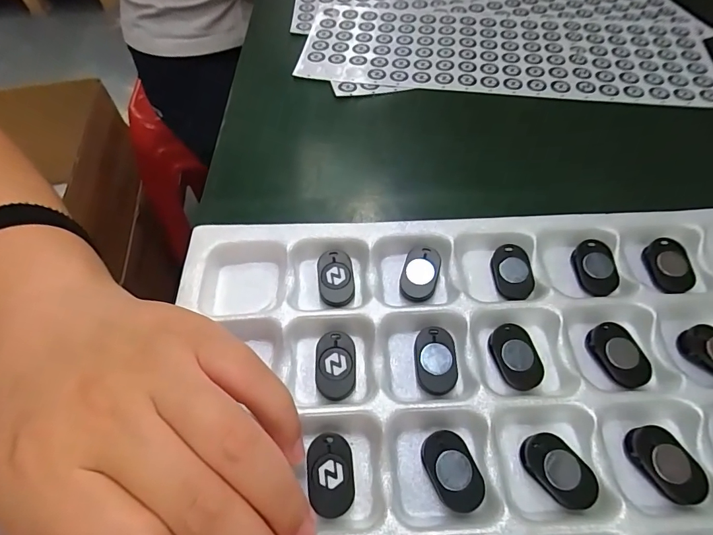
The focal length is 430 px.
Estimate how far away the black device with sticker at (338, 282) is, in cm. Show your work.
Edge pixels: (332, 250), (338, 307)
Real span ≈ 2.9 cm
Span in pixels = sqrt((338 - 332)^2 + (307 - 250)^2) = 57 px
Depth = focal length * real span / span in pixels = 430 * 2.9 / 57 = 21.9 cm
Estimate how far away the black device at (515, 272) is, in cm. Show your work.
Edge pixels: (512, 244), (512, 300)
Real span ≈ 2.8 cm
Span in pixels = 300 - 244 = 56 px
Depth = focal length * real span / span in pixels = 430 * 2.8 / 56 = 21.5 cm
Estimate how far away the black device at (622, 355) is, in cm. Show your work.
Edge pixels: (595, 326), (642, 385)
Real span ≈ 3.3 cm
Span in pixels = sqrt((642 - 595)^2 + (385 - 326)^2) = 75 px
Depth = focal length * real span / span in pixels = 430 * 3.3 / 75 = 18.9 cm
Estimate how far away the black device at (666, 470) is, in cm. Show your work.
Edge pixels: (631, 429), (703, 501)
Real span ≈ 3.9 cm
Span in pixels = sqrt((703 - 631)^2 + (501 - 429)^2) = 102 px
Depth = focal length * real span / span in pixels = 430 * 3.9 / 102 = 16.4 cm
